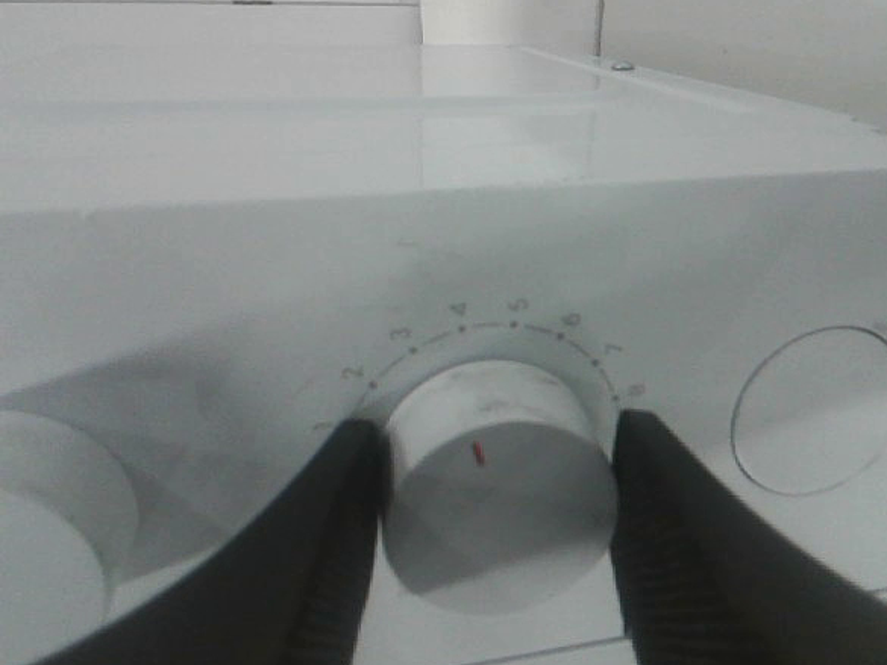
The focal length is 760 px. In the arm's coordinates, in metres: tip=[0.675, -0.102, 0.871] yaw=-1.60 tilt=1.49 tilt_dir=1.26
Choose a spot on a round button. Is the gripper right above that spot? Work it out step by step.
Round button: pixel (819, 408)
Spot straight below the gripper: (487, 478)
Gap right in the image ≈ -0.012 m (measured parallel to the ground, though from here the point appears right of the landing spot)
Gap up in the image ≈ 0.008 m
Image right, in the arm's axes = (cos(yaw), sin(yaw)) = (cos(-1.60), sin(-1.60)) = (-0.029, -1.000)
Image up, in the arm's axes = (-sin(yaw), cos(yaw)) = (1.000, -0.029)
Move = gap right × image right + gap up × image up = -0.012 × (-0.029, -1.000) + 0.008 × (1.000, -0.029) = (0.008, 0.012) m
Goal = tip + move = (0.675, -0.102) + (0.008, 0.012) = (0.683, -0.090) m
Distance to move = √(0.008² + 0.012²) = 0.014 m
Lined up (within 0.02 m)? 0.014 < 0.02, so yes
